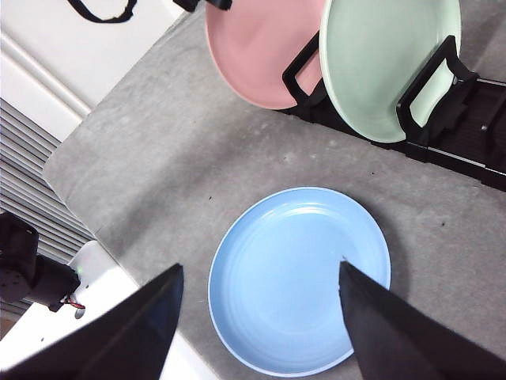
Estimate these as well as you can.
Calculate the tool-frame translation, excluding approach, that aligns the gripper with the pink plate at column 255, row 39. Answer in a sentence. In the gripper's frame, pointing the fingers straight at the pink plate at column 255, row 39 calls for a shift of 0.005 meters to the left and 0.086 meters up.
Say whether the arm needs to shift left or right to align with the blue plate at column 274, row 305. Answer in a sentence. Relative to my fingers, the blue plate at column 274, row 305 is on my right.
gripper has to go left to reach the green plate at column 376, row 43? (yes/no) no
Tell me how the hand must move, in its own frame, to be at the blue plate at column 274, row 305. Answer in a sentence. The hand-frame displacement from the fingertips to the blue plate at column 274, row 305 is 0.016 meters to the right, 0.179 meters down and 0.203 meters forward.
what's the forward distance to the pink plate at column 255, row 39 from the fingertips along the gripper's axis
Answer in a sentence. The fingertips would draw even with the pink plate at column 255, row 39 after a forward move of 0.416 meters.
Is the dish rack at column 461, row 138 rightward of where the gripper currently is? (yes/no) yes
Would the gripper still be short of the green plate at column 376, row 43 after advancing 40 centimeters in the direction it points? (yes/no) no
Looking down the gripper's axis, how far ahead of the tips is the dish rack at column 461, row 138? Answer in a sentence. The fingertips would draw even with the dish rack at column 461, row 138 after a forward move of 0.270 meters.
